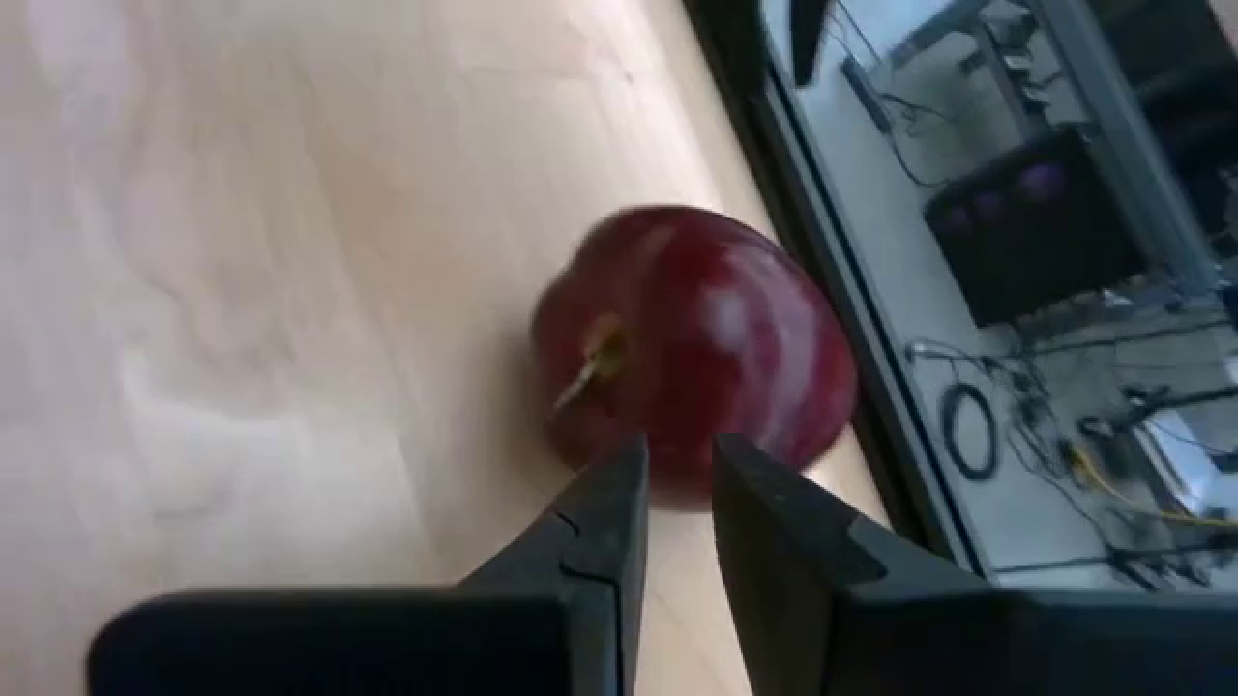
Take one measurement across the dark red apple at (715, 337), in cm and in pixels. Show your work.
True size ≈ 6.8 cm
Opposite edges: (547, 403), (821, 297)
Size in the image = √((821 - 547)² + (403 - 297)²) = 294 px
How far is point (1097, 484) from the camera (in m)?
2.22
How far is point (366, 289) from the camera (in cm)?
15.3
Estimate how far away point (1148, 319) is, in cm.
234.9
